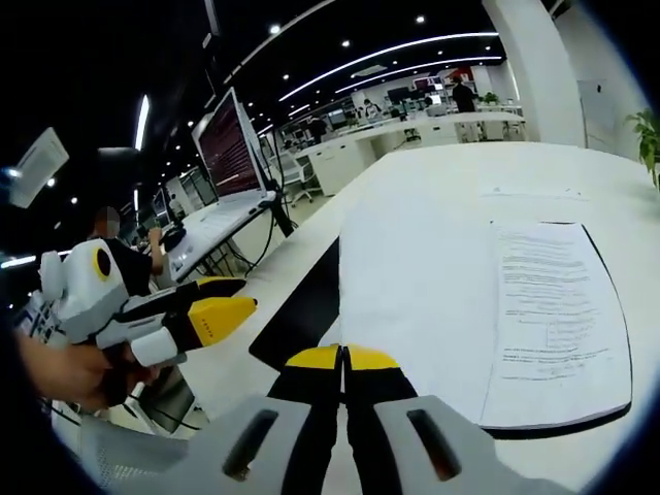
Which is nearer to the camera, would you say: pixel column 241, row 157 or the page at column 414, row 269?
the page at column 414, row 269
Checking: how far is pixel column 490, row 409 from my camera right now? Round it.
10 centimeters
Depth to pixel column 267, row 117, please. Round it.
474 centimeters
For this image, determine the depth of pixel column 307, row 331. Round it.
26 centimeters
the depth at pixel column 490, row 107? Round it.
297 centimeters
